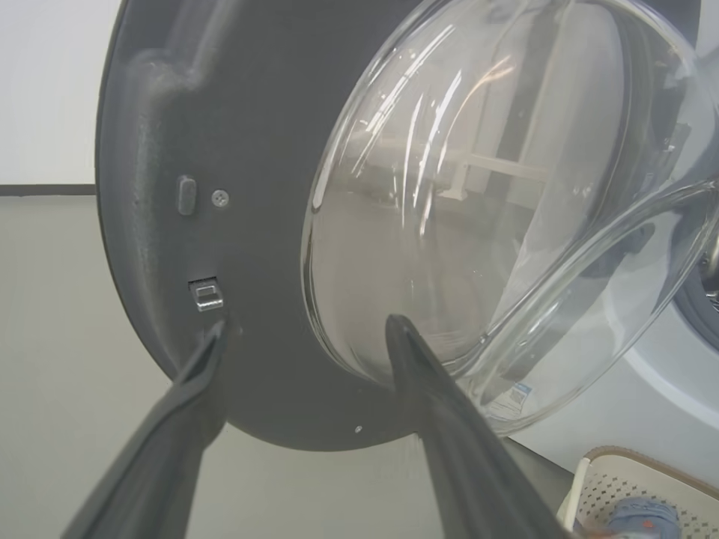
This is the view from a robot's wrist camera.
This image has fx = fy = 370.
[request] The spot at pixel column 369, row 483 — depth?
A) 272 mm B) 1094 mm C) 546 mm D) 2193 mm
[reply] C)
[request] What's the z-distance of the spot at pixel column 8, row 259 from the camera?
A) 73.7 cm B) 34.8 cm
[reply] A)
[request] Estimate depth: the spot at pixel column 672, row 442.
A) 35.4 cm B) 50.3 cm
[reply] B)
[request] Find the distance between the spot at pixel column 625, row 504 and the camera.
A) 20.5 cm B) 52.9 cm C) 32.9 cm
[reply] B)
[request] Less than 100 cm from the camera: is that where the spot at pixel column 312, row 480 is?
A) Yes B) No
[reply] A)
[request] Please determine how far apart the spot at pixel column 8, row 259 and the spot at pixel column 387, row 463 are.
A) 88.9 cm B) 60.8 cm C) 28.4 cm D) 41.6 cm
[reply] A)
